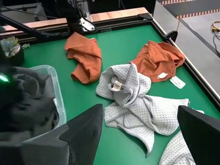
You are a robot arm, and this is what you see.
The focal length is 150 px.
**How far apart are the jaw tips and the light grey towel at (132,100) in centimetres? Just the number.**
31.3

